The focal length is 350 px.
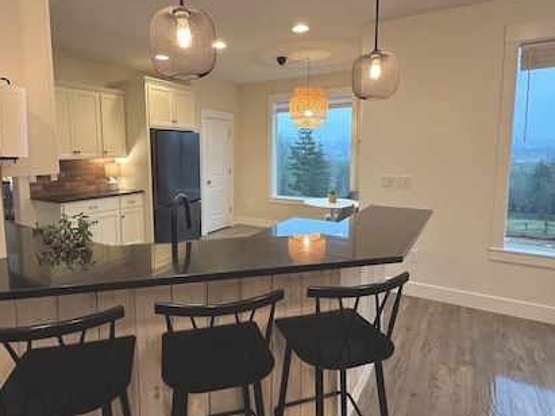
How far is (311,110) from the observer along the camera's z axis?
4054 mm

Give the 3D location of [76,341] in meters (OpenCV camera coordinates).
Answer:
(-0.80, 0.52, 1.37)

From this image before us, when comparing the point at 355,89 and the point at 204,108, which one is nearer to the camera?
the point at 355,89

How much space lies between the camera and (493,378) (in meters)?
2.37

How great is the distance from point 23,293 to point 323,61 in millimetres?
4620

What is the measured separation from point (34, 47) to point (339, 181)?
4.93 meters

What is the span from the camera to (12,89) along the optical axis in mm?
1292

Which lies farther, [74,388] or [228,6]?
[228,6]

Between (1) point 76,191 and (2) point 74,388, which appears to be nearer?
(2) point 74,388

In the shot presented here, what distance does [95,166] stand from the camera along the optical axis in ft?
15.4

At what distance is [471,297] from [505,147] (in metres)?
1.34

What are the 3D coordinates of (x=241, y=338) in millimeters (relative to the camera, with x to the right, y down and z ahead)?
(-122, 410, 1143)

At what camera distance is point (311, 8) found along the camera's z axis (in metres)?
2.98

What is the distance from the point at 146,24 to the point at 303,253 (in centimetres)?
289

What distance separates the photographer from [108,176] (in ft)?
16.0

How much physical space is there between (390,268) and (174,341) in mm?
2845

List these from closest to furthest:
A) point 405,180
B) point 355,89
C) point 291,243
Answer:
point 291,243 → point 355,89 → point 405,180

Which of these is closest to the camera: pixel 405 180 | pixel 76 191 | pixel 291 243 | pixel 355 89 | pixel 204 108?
pixel 291 243

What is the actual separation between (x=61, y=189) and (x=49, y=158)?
117 inches

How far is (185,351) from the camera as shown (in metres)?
1.30

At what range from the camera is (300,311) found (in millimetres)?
1661

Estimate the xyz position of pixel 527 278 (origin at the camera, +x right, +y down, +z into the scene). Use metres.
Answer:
(2.07, 0.58, 3.14)

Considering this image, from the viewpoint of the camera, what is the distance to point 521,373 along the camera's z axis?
2437mm
